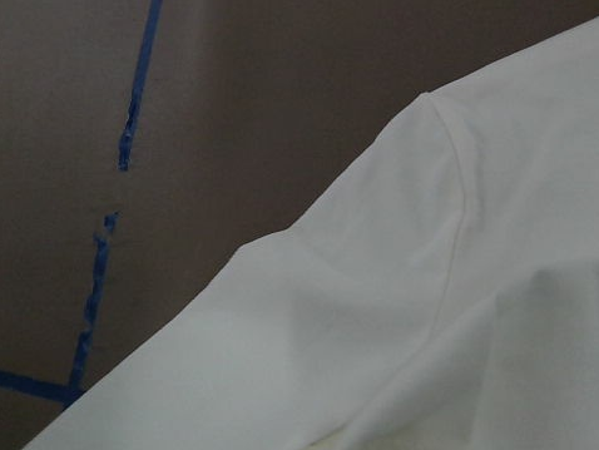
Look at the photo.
How far off is the point at (142, 192) from whoever took this picture? Roughly 36.6 centimetres from the viewpoint.
Q: distance between the point at (471, 94) and the point at (224, 94)? 14.9 centimetres or so.
The point at (224, 94) or the point at (471, 94): which one is nearer the camera? The point at (471, 94), by the look of it.
